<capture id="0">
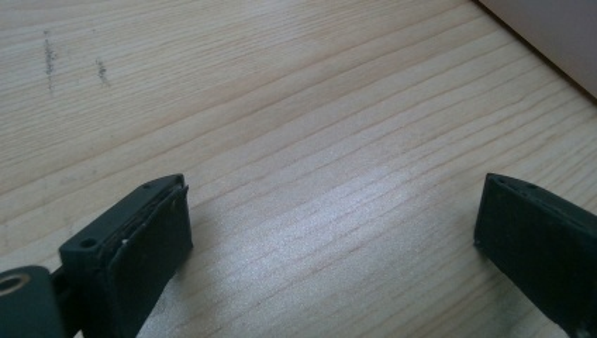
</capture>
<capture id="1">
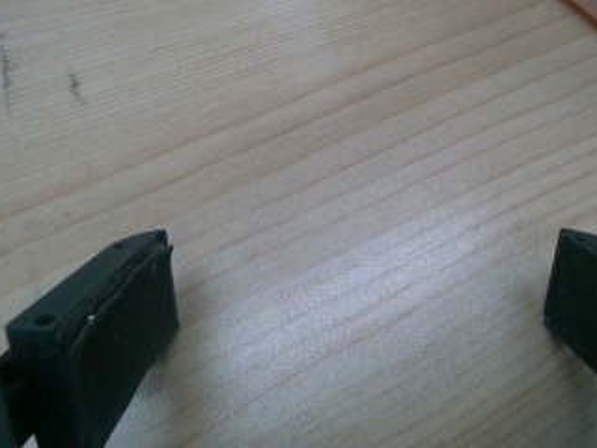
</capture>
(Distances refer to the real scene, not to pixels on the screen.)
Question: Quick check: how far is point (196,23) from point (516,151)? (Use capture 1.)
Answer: 12.2 cm.

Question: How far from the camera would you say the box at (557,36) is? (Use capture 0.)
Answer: 13.0 cm.

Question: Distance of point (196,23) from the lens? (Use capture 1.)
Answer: 15.3 cm.

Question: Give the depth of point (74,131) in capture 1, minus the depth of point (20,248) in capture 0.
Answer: 3.0 cm.

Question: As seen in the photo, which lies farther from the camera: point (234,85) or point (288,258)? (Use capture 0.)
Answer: Point (234,85).

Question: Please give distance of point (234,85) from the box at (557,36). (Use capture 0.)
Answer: 14.0 cm.

